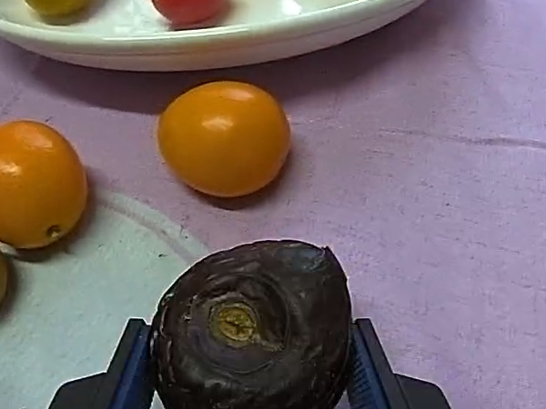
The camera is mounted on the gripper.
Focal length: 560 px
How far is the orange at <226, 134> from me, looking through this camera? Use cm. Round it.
Roughly 16 cm from the viewpoint.
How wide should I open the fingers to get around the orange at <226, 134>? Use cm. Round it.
4 cm or so.
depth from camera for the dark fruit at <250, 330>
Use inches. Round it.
4 in from the camera.
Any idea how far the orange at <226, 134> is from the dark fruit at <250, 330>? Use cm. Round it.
roughly 7 cm
